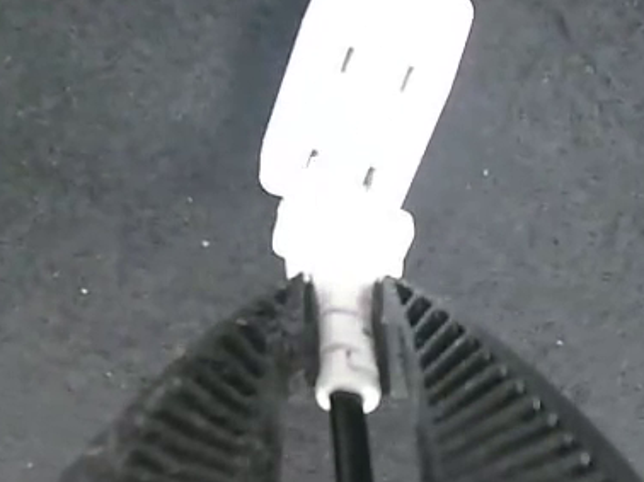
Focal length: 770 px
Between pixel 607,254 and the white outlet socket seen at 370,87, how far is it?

Roughly 3.2 in.

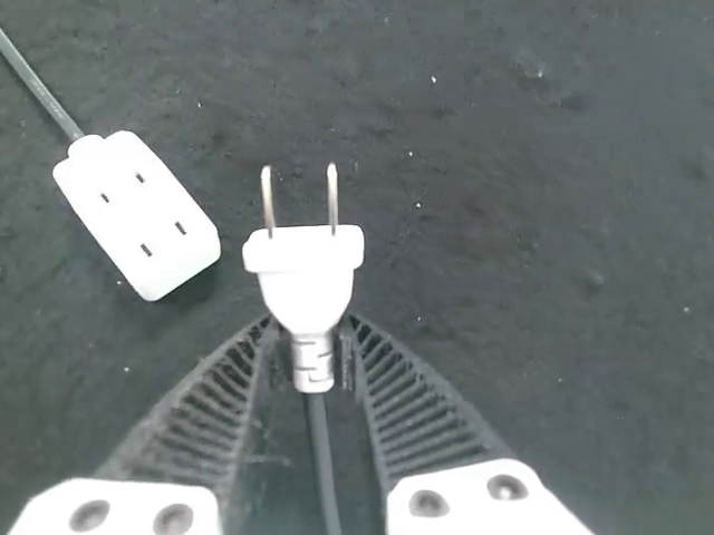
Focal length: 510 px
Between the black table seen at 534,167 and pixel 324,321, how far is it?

Roughly 5.8 in.

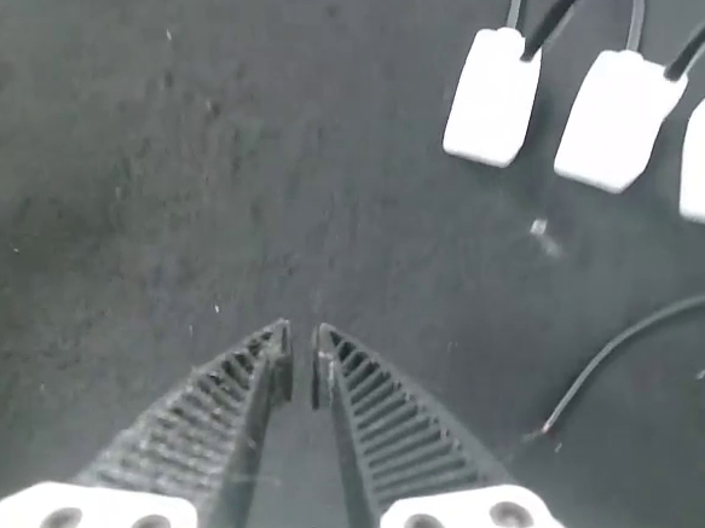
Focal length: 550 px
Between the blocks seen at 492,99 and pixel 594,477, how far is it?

Roughly 5.7 in.

